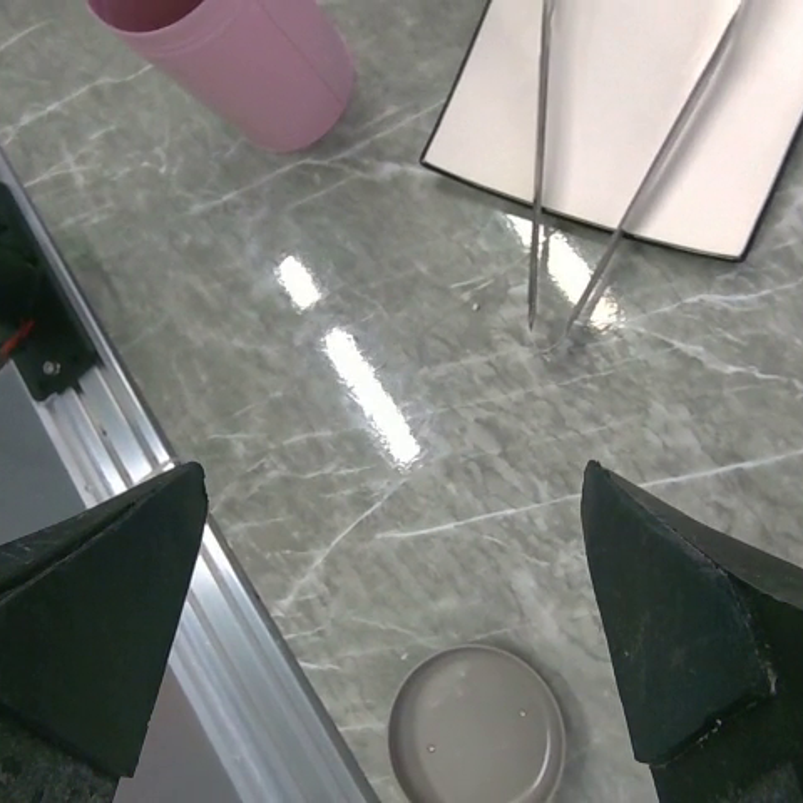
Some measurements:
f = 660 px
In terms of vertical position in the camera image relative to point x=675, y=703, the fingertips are further up.
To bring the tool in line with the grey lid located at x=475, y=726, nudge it right.
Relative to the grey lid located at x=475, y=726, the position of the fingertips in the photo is higher.
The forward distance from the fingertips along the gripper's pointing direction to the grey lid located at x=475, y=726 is 0.031 m.
